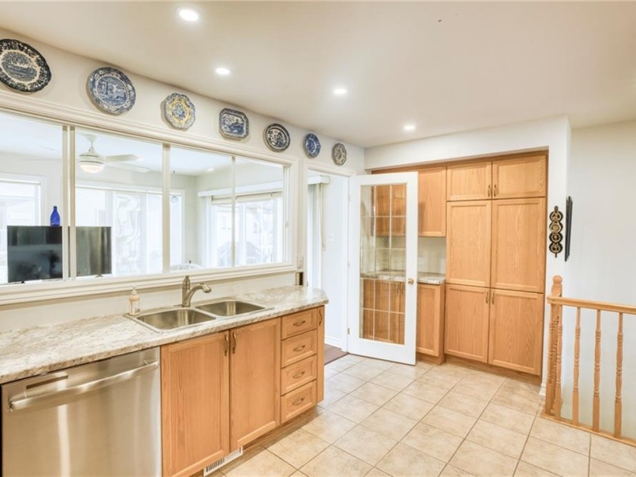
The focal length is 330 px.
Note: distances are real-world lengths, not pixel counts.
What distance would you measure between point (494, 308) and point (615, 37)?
2.46 meters

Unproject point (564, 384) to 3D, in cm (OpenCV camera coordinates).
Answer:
(241, 143, 334)

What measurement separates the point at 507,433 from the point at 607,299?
6.22ft

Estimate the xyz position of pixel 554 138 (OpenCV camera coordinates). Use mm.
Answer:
(2131, -904, 3074)

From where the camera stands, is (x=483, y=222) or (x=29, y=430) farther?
(x=483, y=222)

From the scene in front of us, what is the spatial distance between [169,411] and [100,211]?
5.12ft

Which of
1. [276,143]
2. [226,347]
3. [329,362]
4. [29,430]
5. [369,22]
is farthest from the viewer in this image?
[329,362]

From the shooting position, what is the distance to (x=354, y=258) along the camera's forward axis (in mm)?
4032

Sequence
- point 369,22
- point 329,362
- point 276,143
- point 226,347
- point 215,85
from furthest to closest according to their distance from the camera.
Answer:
point 329,362
point 276,143
point 215,85
point 226,347
point 369,22

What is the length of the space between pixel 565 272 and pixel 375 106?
247 centimetres

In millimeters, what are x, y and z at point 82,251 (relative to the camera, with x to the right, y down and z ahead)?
(-1507, 84, 2073)

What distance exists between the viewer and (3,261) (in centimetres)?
187

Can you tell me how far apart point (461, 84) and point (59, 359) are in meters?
2.85

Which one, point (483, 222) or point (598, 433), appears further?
point (483, 222)

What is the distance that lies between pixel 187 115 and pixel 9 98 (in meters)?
1.01

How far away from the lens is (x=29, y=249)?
189 cm

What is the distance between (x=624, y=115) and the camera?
3.08 meters

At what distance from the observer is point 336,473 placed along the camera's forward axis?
2.02 m

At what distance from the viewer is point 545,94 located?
258 centimetres

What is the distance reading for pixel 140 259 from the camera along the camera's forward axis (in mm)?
2794

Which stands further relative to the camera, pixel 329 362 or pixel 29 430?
pixel 329 362

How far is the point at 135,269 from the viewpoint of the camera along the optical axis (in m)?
2.61

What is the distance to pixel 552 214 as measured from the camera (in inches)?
120
